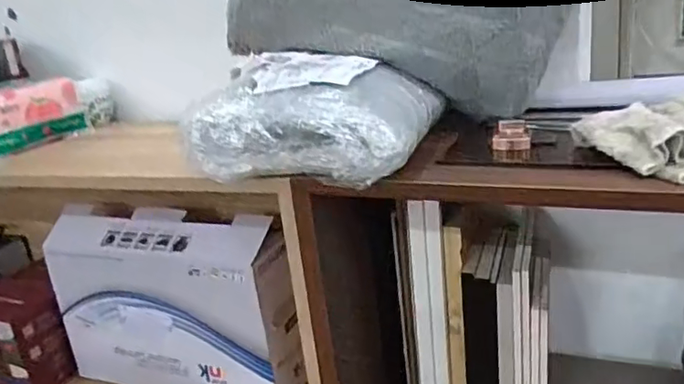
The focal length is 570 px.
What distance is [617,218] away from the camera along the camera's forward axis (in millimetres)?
808

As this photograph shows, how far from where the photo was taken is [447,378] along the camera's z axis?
0.73 metres

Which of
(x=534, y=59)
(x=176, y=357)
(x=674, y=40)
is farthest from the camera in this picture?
(x=176, y=357)

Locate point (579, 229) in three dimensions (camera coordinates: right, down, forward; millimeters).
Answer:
(343, 55, 825)

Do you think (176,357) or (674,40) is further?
(176,357)

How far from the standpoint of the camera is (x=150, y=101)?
60.88 inches

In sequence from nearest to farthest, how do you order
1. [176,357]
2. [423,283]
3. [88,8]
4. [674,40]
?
[423,283] < [674,40] < [176,357] < [88,8]

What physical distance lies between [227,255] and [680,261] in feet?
2.10

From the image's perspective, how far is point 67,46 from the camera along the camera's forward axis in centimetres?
130.1

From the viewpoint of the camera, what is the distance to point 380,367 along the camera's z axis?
0.73m

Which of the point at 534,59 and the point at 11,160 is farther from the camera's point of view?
the point at 11,160

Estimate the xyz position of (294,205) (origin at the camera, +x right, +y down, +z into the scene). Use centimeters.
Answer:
(-4.8, 1.3, 58.0)

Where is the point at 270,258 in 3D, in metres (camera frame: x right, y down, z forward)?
(-0.105, 0.097, 0.836)

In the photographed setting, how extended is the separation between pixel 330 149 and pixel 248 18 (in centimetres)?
29.5

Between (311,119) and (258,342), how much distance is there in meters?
0.47

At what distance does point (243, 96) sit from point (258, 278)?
36.4 cm

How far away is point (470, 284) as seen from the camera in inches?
25.86

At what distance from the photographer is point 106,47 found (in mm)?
1403

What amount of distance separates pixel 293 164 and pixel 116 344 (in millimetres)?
611

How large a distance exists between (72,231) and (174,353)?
27.5 cm

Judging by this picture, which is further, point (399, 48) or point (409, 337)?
point (409, 337)

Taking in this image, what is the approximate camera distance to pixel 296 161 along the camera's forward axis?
53.7 cm

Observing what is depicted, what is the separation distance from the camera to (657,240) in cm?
79.0
